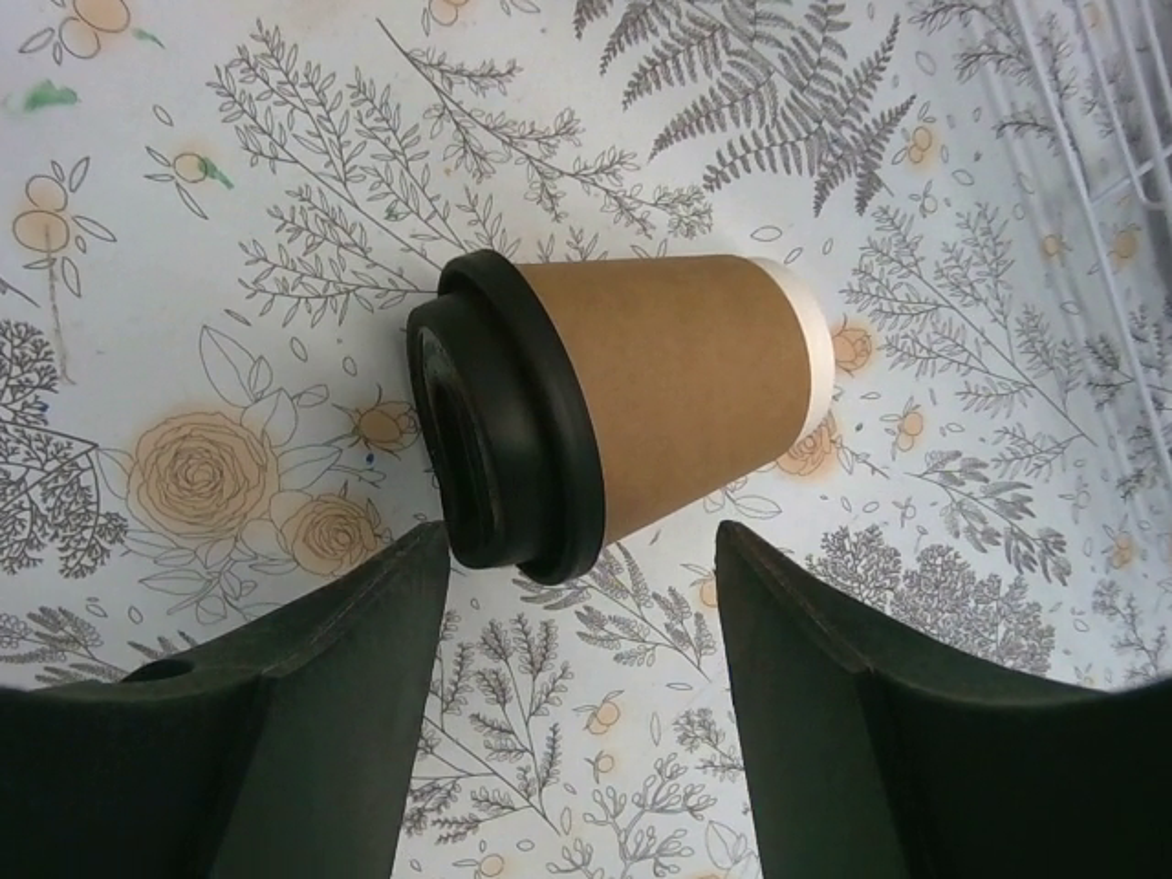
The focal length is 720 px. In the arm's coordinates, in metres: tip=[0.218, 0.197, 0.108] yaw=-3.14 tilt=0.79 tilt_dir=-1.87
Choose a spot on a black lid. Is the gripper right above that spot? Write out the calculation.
Black lid: pixel (495, 383)
Where the gripper would land: (560, 523)
Offset right in the picture: about -0.014 m
Offset up in the picture: about 0.031 m
Picture right, in the arm's axes = (cos(yaw), sin(yaw)) = (cos(-3.14), sin(-3.14)) = (-1.000, -0.002)
Picture up, in the arm's axes = (-sin(yaw), cos(yaw)) = (0.002, -1.000)
Move = offset right * picture right + offset up * picture up = -0.014 * (-1.000, -0.002) + 0.031 * (0.002, -1.000) = (0.014, -0.031) m
Target = tip + move = (0.218, 0.197) + (0.014, -0.031) = (0.232, 0.166) m
Length of the move = sqrt(0.014^2 + (-0.031)^2) = 0.034 m
Lined up (within 0.02 m)? 0.034 >= 0.02, so no
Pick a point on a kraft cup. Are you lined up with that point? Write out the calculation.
Kraft cup: pixel (596, 394)
Where the gripper would land: (560, 523)
Offset right in the picture: about 0.008 m
Offset up in the picture: about 0.029 m
Picture right, in the arm's axes = (cos(yaw), sin(yaw)) = (cos(-3.14), sin(-3.14)) = (-1.000, -0.002)
Picture up, in the arm's axes = (-sin(yaw), cos(yaw)) = (0.002, -1.000)
Move = offset right * picture right + offset up * picture up = 0.008 * (-1.000, -0.002) + 0.029 * (0.002, -1.000) = (-0.008, -0.029) m
Target = tip + move = (0.218, 0.197) + (-0.008, -0.029) = (0.210, 0.168) m
Length of the move = sqrt((-0.008)^2 + (-0.029)^2) = 0.030 m
Lined up (within 0.02 m)? 0.030 >= 0.02, so no
